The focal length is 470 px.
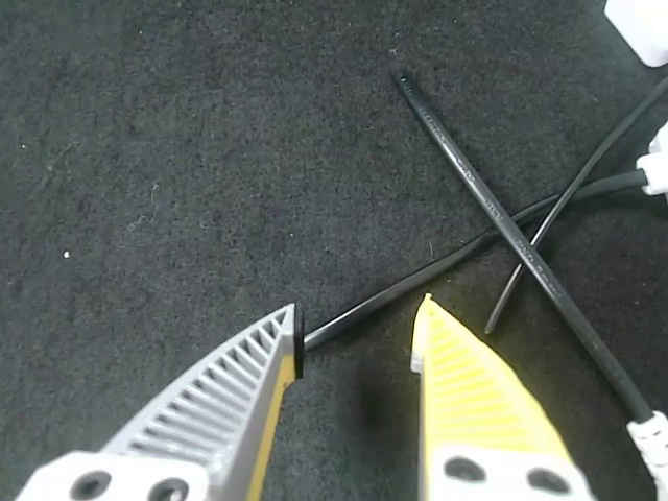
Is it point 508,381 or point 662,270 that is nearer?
point 508,381

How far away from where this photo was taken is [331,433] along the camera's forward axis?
0.466 feet

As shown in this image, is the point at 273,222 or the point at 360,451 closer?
the point at 360,451

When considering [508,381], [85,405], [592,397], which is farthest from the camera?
[85,405]

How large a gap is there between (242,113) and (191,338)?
0.267ft

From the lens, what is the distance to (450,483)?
0.236 feet

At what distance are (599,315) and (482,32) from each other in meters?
0.101

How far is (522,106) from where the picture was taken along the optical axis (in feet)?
0.514

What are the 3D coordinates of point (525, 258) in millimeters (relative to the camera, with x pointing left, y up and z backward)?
(-61, -4, -143)

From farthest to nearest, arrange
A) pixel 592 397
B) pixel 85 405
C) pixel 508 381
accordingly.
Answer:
pixel 85 405 → pixel 592 397 → pixel 508 381

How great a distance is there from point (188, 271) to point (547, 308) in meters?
0.114

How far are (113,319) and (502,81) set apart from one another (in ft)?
0.503

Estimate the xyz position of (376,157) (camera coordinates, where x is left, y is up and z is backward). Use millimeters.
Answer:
(-18, 29, -160)

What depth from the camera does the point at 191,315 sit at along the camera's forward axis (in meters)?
0.157

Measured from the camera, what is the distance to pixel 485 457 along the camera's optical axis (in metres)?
0.076

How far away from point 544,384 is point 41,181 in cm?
18.5

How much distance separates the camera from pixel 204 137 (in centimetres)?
17.2

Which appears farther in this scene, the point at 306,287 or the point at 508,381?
the point at 306,287

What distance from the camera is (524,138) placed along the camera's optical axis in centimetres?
15.4

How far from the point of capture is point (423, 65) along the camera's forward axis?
0.543 feet

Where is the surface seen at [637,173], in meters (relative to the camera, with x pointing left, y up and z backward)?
(-0.092, 0.021, -0.140)

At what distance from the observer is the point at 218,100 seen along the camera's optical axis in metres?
0.175
